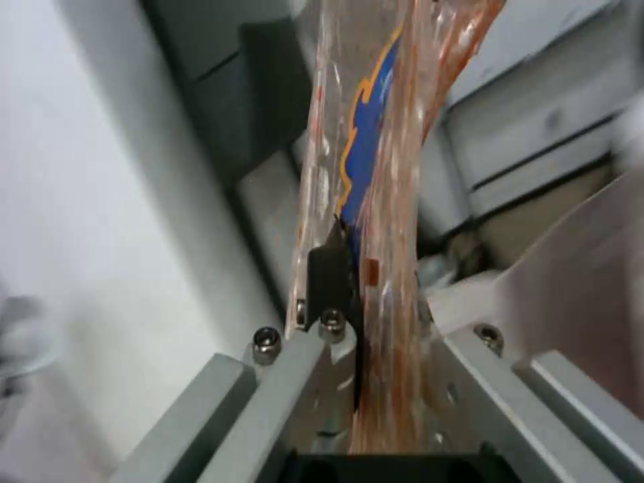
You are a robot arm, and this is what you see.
Query: In this picture, how far from the camera is the surface at (535, 131)?
1: 459 inches
2: 99 inches
3: 165 inches
4: 275 inches
Result: 2
Query: Work out how far the surface at (101, 378) is from the camera's viewpoint.
1: 10 inches
2: 18 inches
3: 34 inches
4: 63 inches
Result: 3
Query: Taking depth into account, what's the distance between the surface at (101, 378) and the surface at (180, 217)?
1: 12 inches
2: 6 inches
3: 8 inches
4: 16 inches
Result: 4
Query: Is it the case that the surface at (601, 147) is closer to the camera than the surface at (19, 278)?
1: No
2: Yes
Result: 1
Query: Estimate depth: the surface at (477, 102).
1: 145 inches
2: 68 inches
3: 99 inches
Result: 3
